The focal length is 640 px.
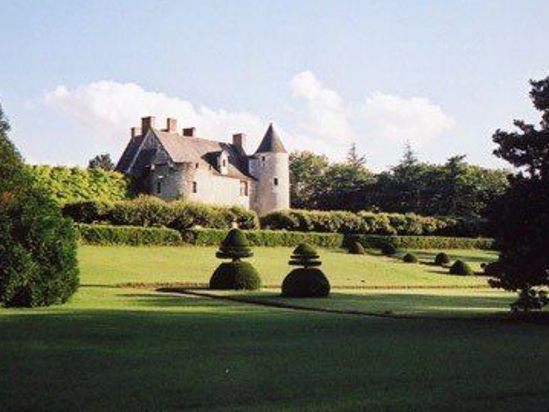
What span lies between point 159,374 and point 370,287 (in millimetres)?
28064

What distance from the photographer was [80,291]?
82.5 ft

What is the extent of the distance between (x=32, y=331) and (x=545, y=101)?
1535 centimetres

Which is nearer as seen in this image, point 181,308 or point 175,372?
point 175,372

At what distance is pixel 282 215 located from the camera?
191 ft

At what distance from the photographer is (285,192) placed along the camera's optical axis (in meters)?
69.9

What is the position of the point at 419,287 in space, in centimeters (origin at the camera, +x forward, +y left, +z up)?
(3637, -821, -456)

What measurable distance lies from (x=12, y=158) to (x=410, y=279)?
26.7 m

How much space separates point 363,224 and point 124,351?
51591 mm

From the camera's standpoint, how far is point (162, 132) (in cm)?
6624

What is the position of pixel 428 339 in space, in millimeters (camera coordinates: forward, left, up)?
(12791, -3060, -2627)

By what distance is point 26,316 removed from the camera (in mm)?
15882

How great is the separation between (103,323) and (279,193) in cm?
5533

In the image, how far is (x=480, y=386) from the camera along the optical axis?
7466 millimetres

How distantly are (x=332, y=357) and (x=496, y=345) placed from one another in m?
3.70

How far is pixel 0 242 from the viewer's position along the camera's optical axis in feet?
61.1

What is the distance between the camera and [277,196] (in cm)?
6918

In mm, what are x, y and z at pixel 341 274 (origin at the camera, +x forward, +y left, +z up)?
(39749, -4154, -4221)

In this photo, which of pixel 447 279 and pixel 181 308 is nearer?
pixel 181 308

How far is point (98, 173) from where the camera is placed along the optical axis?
58.6 m

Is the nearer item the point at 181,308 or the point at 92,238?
the point at 181,308

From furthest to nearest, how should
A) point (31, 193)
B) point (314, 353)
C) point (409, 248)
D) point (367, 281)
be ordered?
1. point (409, 248)
2. point (367, 281)
3. point (31, 193)
4. point (314, 353)

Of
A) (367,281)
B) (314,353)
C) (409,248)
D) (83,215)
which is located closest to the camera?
(314,353)
